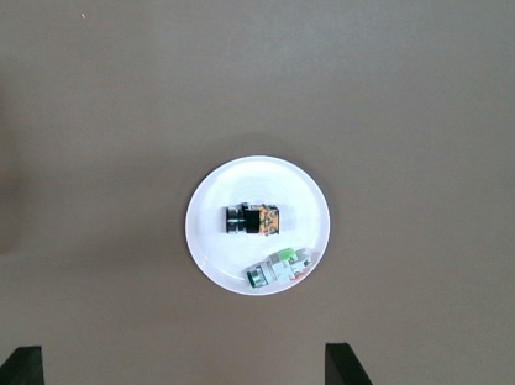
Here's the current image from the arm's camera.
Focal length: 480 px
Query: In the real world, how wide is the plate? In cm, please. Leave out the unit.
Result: 18.5
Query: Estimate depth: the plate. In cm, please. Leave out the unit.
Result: 60.9
